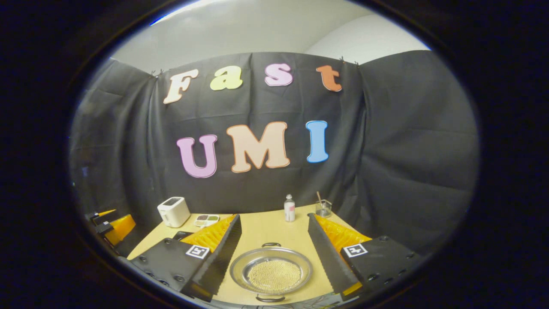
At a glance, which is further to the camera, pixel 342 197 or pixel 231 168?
pixel 342 197

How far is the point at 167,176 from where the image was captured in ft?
2.538

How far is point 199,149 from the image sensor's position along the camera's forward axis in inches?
32.15

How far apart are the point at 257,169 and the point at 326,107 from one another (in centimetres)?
71.9

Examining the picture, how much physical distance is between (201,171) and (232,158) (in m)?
0.243

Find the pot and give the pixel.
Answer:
(271, 270)

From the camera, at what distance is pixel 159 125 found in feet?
2.380

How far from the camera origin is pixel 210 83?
0.797 metres

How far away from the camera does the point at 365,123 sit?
0.886 metres

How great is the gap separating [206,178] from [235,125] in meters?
0.444

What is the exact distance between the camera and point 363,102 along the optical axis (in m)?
0.887

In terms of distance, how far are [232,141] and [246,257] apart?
732 millimetres

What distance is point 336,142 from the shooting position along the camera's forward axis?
3.087 feet

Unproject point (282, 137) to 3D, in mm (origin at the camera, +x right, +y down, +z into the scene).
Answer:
(46, -149, 872)

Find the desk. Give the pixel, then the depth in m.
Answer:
[266,229], 0.668 m

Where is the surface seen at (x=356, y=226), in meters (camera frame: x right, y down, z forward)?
(0.702, 0.669, 0.894)

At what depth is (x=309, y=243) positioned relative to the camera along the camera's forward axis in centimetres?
51.7

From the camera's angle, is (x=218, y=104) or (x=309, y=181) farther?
(x=309, y=181)
